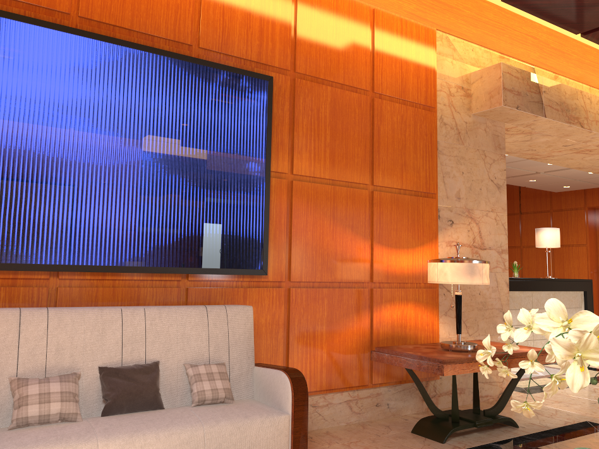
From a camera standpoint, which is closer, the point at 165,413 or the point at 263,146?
the point at 165,413

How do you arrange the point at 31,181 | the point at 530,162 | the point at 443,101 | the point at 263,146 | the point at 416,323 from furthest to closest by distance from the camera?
the point at 530,162, the point at 443,101, the point at 416,323, the point at 263,146, the point at 31,181

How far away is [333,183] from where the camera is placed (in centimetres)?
444

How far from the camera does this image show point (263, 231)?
3962 millimetres

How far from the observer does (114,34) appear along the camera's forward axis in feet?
11.5

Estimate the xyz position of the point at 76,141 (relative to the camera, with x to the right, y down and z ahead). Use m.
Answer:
(-1.32, -0.49, 3.28)

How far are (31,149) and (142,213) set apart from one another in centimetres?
73

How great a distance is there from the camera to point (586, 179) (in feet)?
33.3

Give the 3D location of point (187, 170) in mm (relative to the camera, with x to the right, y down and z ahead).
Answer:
(-738, -354, 3666)

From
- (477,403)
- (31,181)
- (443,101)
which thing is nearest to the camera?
(31,181)

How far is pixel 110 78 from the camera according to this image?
3.41 metres

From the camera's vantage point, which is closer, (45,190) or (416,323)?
(45,190)

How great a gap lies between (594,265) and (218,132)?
35.8 feet

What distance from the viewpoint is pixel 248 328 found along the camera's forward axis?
3.60 metres

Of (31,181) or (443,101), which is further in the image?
(443,101)

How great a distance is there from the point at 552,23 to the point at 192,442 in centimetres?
425

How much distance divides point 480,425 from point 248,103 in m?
2.87

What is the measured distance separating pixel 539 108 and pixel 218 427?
14.3ft

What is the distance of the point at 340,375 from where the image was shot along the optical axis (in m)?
4.33

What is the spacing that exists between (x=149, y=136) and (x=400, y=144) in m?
2.26

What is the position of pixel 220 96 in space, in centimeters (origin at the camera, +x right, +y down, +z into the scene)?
(-55, -88, 383)

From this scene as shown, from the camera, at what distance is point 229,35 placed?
13.0 ft

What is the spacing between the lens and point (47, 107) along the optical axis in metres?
3.20
